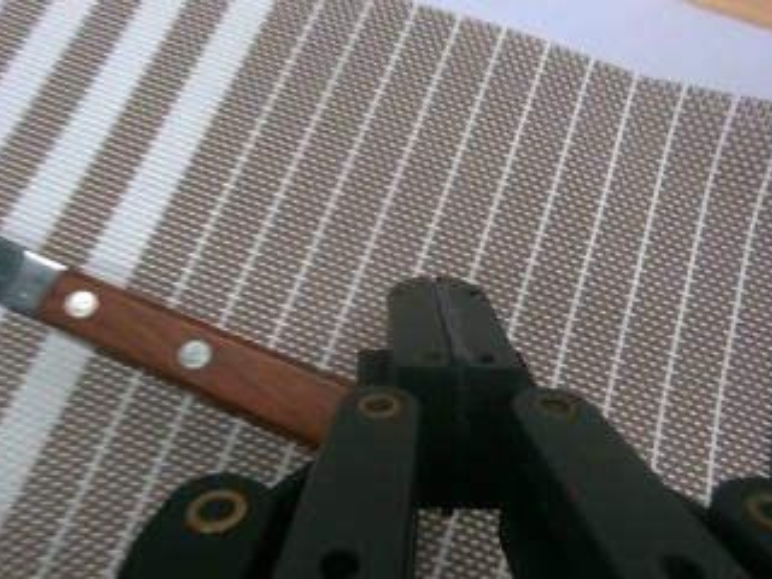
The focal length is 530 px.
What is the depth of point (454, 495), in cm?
7.9
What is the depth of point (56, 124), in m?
0.133
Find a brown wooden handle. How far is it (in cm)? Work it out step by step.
Location: (271, 389)
Edges: (181, 383), (204, 324)
Apparent size = √((204 − 181)² + (383 − 324)²) = 63 px
Physical size ≈ 1.3 cm
Distance = focal length × physical size ÷ apparent size = 530 × 1.3 ÷ 63 = 10.9 cm
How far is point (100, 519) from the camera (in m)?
0.110
